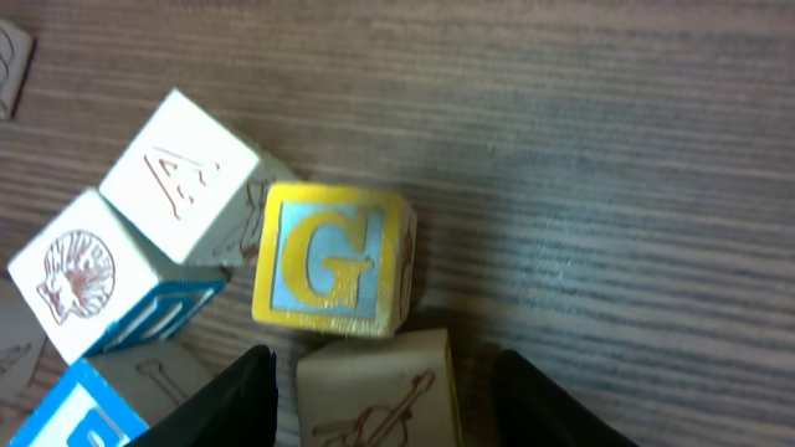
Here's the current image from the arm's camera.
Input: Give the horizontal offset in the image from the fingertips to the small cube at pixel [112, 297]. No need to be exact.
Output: left: 0.06 meters
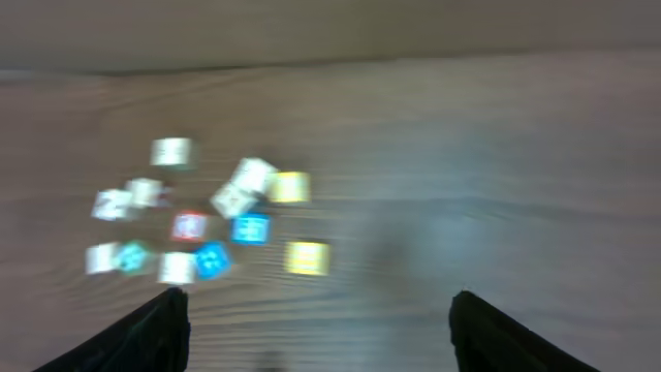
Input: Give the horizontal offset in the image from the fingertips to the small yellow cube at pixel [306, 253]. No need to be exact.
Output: left: 0.02 meters
